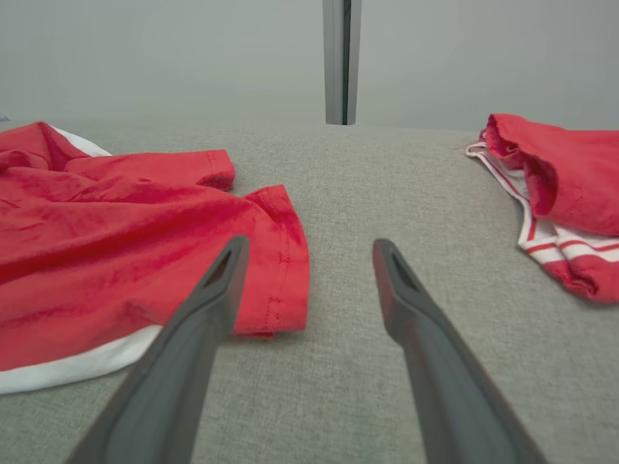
- Need depth of the spot at column 147, row 136 from the camera. [millimetres] Digits only.
= 367
- How far off is the spot at column 71, row 49 from the spot at column 402, row 68 in millimetres? Digits only.
= 745
- From where this photo was taken, how far away is the spot at column 71, row 49 in millimetres? Digits only.
= 713
- Which one's nearer, the spot at column 381, row 118 or the spot at column 590, row 406?
= spot at column 590, row 406
- Find the depth of the spot at column 402, row 68. [millimetres] Digits only.
= 579
